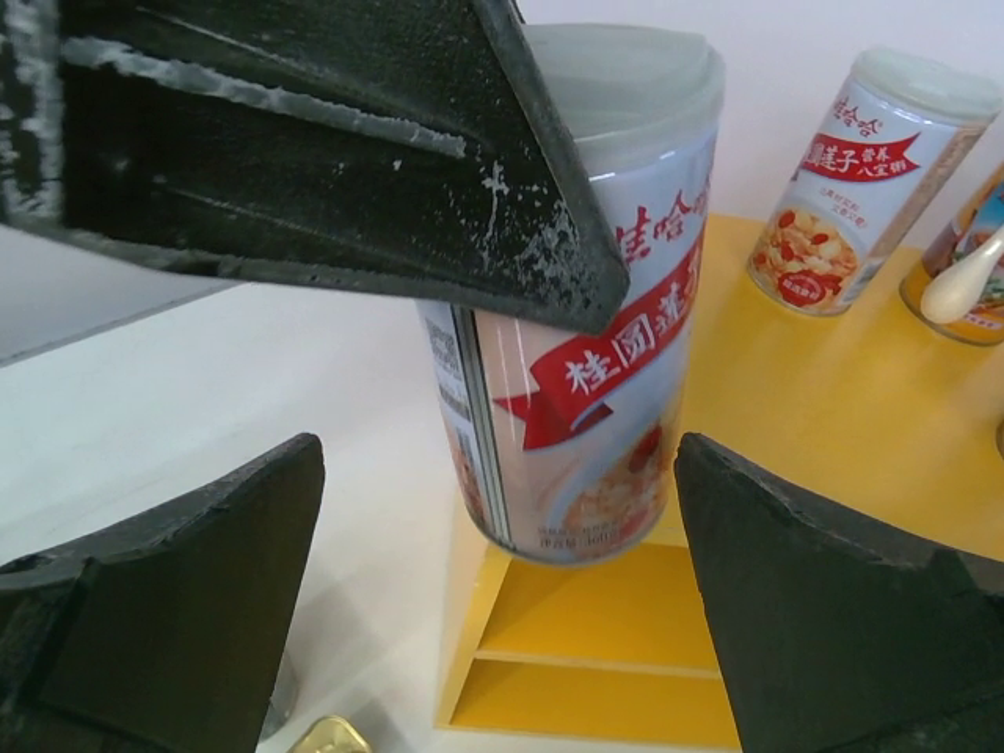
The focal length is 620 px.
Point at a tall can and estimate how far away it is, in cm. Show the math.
Position in the image: (904, 118)
Edges: (808, 148), (922, 212)
Span in the image = √((922 - 808)² + (212 - 148)²) = 131 px
Real span ≈ 6.2 cm
Depth = focal length × real span / span in the image = 620 × 6.2 / 131 = 29.3 cm
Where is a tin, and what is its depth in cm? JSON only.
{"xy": [978, 220], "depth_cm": 32.2}
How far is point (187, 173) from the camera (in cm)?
7.9
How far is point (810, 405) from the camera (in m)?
0.30
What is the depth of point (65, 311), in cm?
71.6
